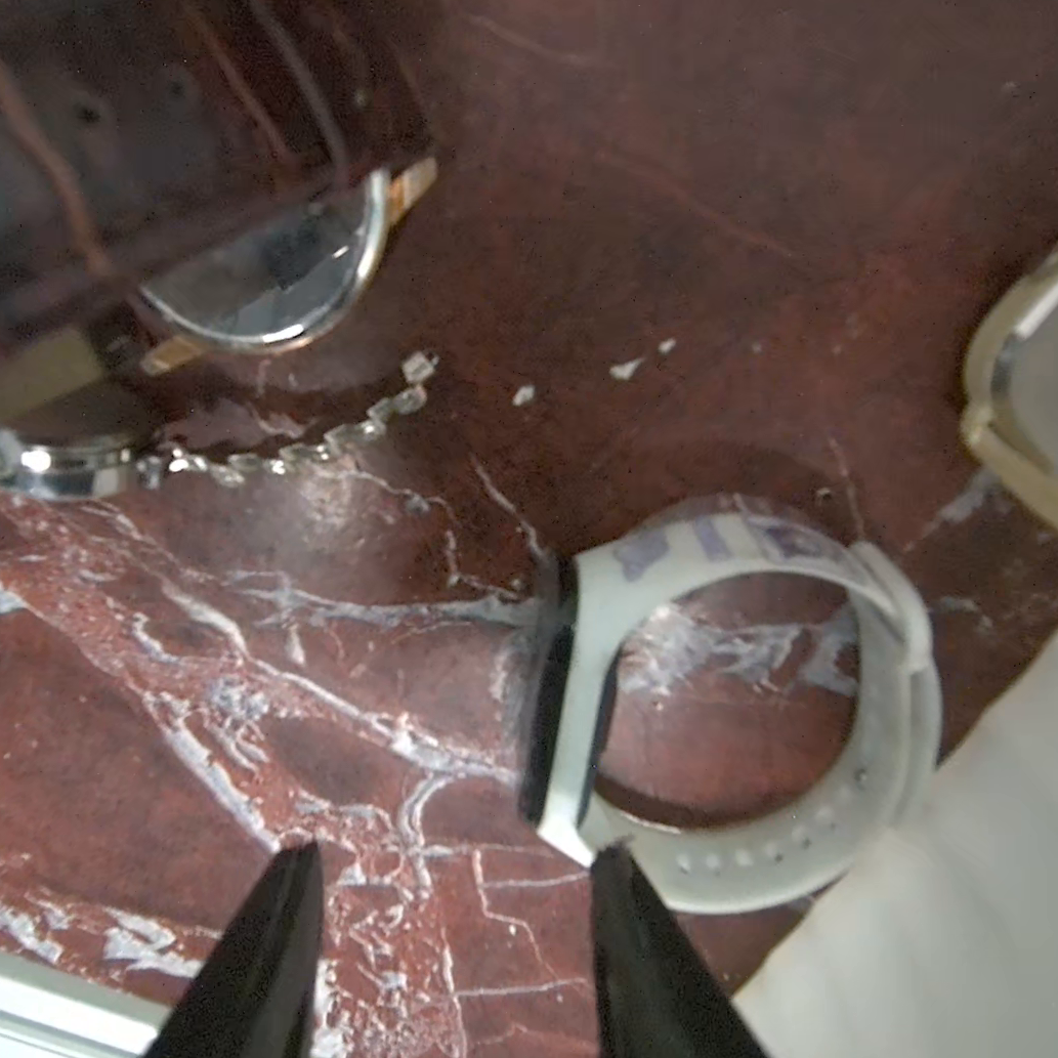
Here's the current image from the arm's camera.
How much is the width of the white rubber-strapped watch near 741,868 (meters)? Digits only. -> 0.066
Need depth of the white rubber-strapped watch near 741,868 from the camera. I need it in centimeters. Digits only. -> 12.6
